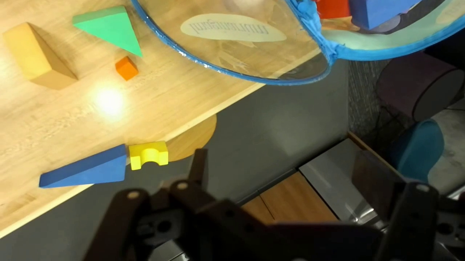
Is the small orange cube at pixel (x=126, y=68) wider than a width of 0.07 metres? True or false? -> False
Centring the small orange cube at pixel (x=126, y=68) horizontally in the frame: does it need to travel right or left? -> Right
